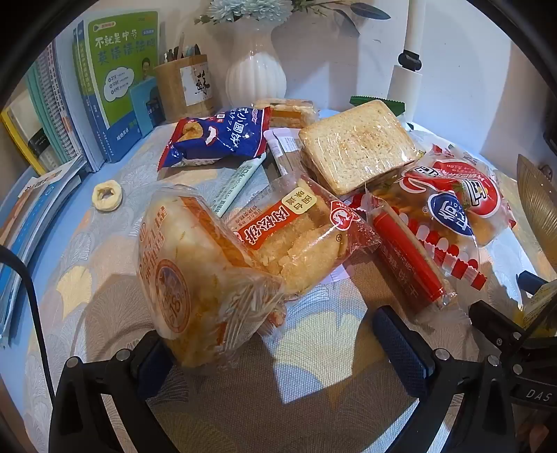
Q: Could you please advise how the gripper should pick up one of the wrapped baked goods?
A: Grip it gently to avoid crushing it.
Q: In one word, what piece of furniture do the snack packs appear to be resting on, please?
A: Table
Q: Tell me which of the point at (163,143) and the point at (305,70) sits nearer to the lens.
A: point at (163,143)
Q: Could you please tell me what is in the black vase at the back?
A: Flowers, but the vase is white.
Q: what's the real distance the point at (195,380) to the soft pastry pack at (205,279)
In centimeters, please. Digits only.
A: 6.7
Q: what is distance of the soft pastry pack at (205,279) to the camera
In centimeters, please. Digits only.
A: 6.0
